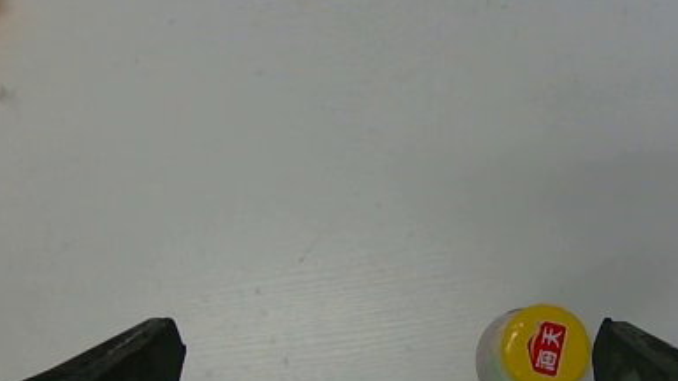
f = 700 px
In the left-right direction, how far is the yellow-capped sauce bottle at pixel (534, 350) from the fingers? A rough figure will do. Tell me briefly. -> From here, 54 mm to the right.
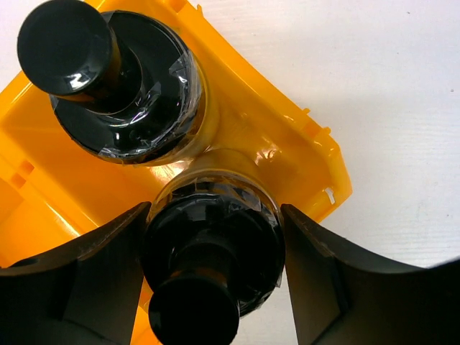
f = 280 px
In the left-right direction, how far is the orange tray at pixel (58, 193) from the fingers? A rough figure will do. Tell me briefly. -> From here, 82 mm to the left.
